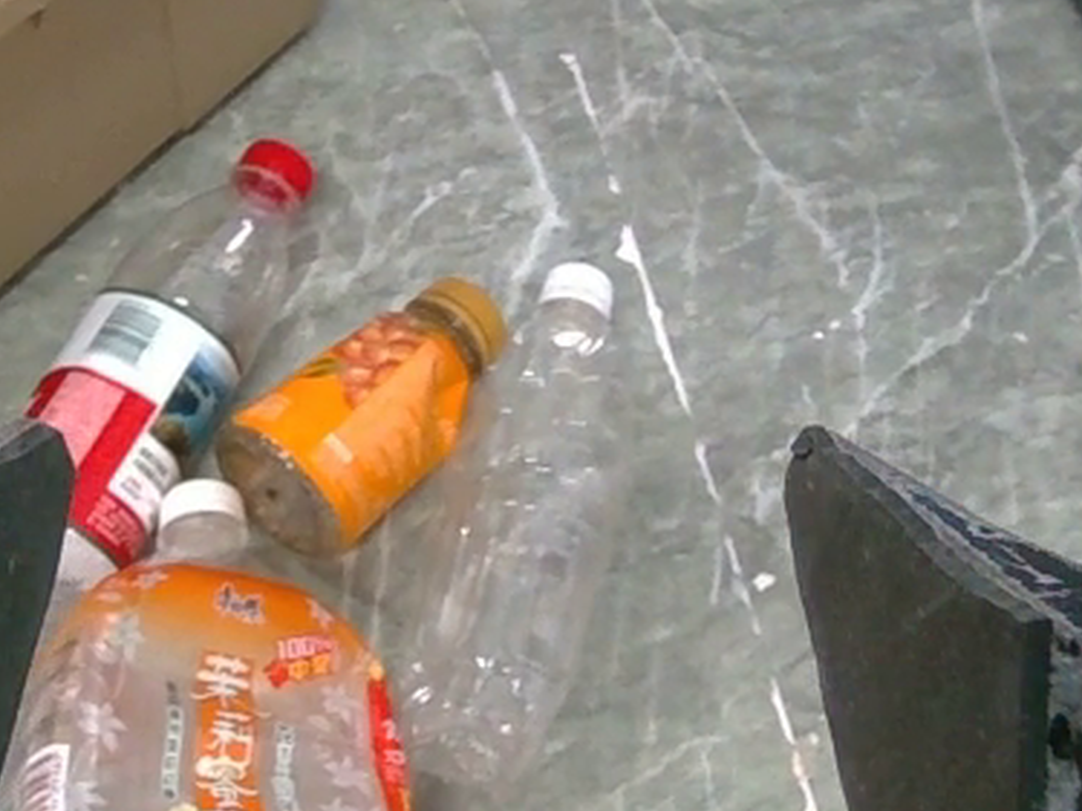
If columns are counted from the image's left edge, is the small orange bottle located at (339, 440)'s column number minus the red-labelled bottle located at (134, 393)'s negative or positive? positive
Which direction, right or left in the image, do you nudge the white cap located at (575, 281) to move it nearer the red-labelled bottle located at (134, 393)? left
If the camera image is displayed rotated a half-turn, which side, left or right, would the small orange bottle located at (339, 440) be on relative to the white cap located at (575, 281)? right
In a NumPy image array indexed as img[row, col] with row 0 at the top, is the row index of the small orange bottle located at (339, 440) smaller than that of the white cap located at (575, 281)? no
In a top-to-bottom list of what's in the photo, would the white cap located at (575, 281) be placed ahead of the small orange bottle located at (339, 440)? yes
